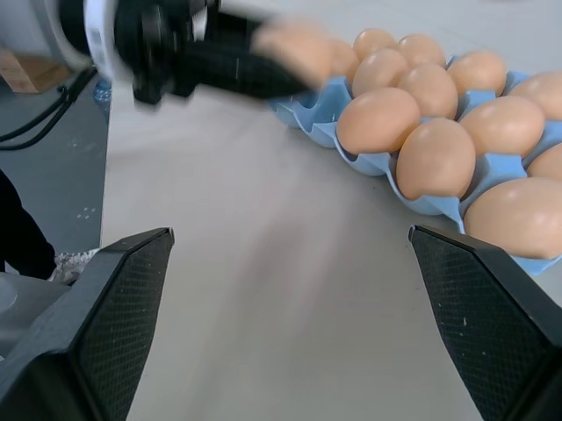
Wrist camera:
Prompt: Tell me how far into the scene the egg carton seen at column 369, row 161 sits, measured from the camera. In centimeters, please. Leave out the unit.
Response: 20.8

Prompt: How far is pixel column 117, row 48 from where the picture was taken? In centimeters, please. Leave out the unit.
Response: 16.6

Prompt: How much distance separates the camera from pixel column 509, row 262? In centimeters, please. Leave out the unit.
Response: 7.1

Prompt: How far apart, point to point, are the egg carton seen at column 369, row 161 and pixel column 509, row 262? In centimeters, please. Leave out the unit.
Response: 14.3

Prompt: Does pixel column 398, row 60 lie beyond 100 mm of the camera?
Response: yep

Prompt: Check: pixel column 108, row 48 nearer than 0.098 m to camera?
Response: nope

